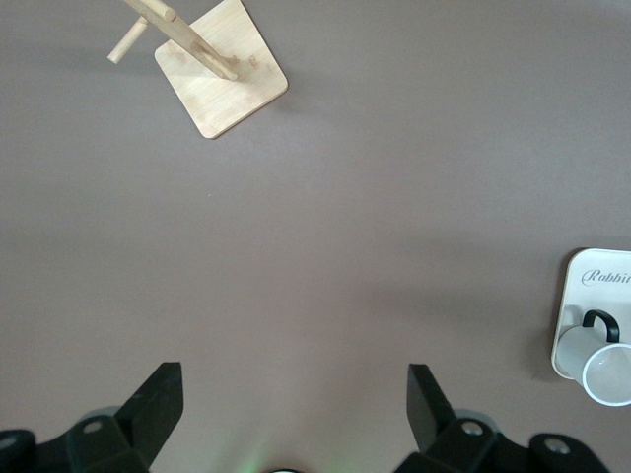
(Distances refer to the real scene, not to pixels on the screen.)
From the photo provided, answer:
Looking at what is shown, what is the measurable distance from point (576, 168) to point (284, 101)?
0.47 metres

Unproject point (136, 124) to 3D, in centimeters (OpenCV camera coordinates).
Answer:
(-30.3, -19.3, 63.1)

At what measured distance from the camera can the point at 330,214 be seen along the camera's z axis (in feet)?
2.07

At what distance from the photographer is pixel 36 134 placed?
646mm

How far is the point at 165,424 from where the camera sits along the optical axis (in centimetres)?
13.5

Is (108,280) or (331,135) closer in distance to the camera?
(331,135)

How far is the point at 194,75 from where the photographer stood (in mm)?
603

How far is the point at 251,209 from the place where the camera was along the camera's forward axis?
2.095 feet

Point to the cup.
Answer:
(596, 368)

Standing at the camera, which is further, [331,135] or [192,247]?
[192,247]

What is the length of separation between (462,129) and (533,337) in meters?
0.36

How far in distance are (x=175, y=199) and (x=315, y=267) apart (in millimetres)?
264

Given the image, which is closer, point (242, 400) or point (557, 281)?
point (557, 281)

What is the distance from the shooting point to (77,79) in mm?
627

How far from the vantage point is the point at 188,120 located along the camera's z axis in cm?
62.4

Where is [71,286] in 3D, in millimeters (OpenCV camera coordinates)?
(-447, 83, 685)

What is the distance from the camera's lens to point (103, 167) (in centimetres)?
64.7

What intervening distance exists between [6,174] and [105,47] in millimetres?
285
